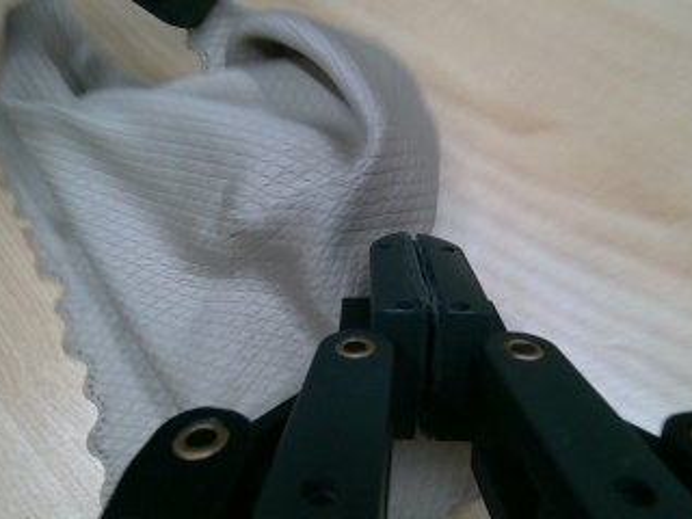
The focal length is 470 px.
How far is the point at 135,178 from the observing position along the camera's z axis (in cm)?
14.1

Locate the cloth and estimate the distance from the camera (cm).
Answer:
[217,236], 12.5 cm

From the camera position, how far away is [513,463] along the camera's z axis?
6.3 cm

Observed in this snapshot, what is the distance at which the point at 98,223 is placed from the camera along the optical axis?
0.452 ft

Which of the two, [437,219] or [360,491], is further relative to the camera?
[437,219]

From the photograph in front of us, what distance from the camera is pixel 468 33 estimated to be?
0.18 metres

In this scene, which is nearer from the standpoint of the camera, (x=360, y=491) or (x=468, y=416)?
(x=360, y=491)

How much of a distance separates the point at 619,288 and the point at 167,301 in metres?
0.12

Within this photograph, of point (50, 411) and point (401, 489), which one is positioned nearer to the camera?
point (401, 489)

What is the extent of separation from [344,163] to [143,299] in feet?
0.21

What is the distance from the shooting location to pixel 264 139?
0.13 meters

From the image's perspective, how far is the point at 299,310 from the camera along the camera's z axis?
118 mm

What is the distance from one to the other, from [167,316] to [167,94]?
80 mm

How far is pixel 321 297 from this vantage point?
117 mm

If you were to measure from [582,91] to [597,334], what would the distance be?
0.297 ft

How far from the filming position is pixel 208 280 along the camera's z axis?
5.07 inches

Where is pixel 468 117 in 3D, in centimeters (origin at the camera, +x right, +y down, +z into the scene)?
(4.2, -4.9, 16.0)

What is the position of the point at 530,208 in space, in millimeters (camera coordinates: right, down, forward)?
(57, -16, 142)
